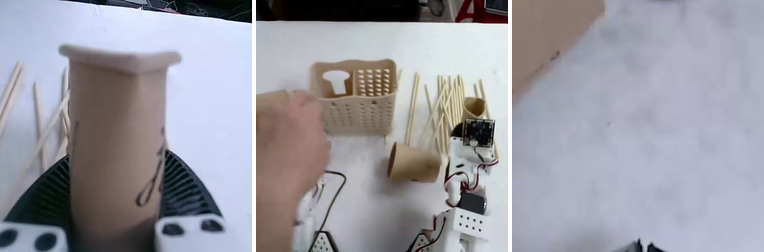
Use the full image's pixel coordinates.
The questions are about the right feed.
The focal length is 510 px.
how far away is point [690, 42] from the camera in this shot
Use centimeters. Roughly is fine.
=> 20 centimeters
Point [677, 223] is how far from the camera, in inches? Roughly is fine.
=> 7 inches
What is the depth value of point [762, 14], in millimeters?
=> 193 millimeters
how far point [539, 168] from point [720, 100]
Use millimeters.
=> 73 millimeters
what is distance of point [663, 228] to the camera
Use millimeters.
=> 179 millimeters
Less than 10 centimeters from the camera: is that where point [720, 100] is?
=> Nope
